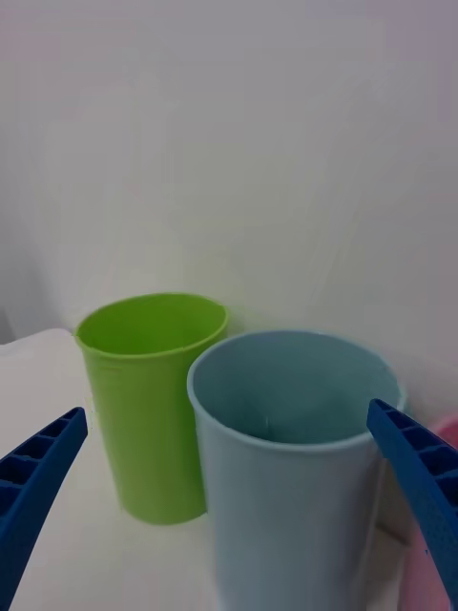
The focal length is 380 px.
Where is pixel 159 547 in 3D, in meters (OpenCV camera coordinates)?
(-0.070, 0.258, 0.401)

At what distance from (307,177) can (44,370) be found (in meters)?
0.653

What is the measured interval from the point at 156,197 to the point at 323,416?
350 millimetres

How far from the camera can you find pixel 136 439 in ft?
1.246

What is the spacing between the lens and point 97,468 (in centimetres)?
50.9

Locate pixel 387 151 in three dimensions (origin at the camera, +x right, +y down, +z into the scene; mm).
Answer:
(127, -123, 291)

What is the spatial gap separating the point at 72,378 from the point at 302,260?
1.777 feet

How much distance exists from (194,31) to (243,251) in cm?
23.2

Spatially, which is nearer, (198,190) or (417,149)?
(417,149)

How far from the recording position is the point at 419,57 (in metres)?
0.260

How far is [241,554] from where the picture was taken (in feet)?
0.952

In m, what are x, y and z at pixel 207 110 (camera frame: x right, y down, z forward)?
(-0.019, -0.214, 0.403)

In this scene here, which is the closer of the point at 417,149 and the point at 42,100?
the point at 417,149

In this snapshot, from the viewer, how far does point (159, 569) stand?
37.8 centimetres

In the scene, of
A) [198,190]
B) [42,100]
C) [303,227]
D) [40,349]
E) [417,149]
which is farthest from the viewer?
[40,349]

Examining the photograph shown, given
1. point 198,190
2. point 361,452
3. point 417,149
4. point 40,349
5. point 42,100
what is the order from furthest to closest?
1. point 40,349
2. point 42,100
3. point 198,190
4. point 417,149
5. point 361,452

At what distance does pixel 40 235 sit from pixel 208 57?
61.7cm

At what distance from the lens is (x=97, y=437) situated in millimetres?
567

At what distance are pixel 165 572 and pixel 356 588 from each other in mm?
186

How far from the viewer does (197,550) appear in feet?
1.298

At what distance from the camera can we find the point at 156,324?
1.612 ft

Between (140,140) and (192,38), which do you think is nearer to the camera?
(192,38)

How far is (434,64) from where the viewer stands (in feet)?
0.835
